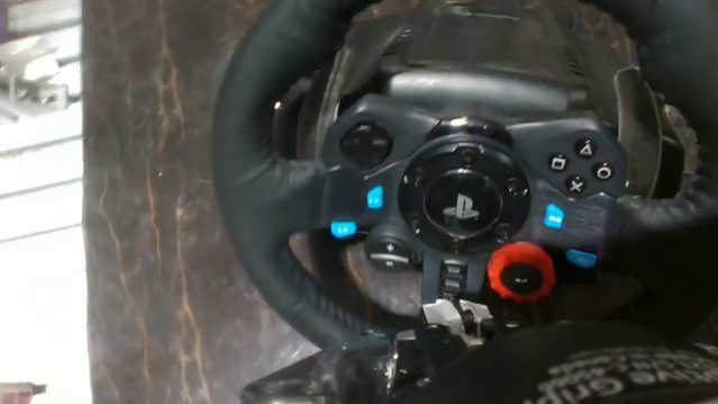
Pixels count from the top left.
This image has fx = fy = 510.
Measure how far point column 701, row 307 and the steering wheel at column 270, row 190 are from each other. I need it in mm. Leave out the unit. 230
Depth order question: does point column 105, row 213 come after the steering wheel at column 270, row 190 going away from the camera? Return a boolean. true
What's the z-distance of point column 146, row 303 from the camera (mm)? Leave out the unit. 447
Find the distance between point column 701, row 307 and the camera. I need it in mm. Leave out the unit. 254
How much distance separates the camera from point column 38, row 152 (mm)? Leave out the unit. 503
